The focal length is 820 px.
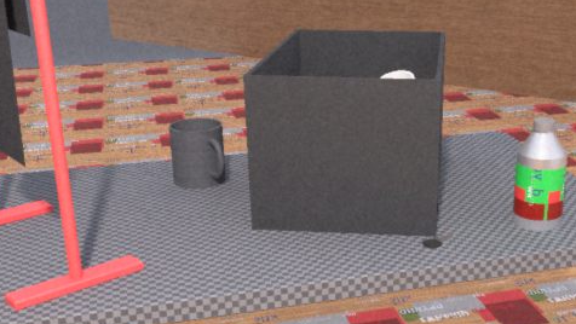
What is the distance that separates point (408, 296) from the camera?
233.0 centimetres

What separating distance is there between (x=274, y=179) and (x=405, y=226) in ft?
0.634

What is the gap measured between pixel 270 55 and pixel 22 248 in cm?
43.8

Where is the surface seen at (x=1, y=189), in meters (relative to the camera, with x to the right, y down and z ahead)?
(-0.453, 0.045, 1.371)

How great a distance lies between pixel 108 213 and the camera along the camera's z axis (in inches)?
49.32

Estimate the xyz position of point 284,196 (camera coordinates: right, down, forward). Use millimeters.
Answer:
(-3, 48, 1147)

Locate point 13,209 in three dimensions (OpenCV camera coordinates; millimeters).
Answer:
(-396, 71, 1247)

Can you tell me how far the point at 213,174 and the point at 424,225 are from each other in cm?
37.4

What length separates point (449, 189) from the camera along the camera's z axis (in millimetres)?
1299

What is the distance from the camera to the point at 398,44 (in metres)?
1.422

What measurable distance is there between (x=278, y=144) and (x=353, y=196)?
0.124m

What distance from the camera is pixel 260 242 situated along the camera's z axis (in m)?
1.128

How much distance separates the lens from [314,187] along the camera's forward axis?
3.722 feet

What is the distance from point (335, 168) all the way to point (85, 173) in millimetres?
511

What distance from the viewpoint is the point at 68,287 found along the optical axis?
100.2 centimetres

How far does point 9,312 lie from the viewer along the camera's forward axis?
97.0cm

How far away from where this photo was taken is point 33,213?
4.092 feet
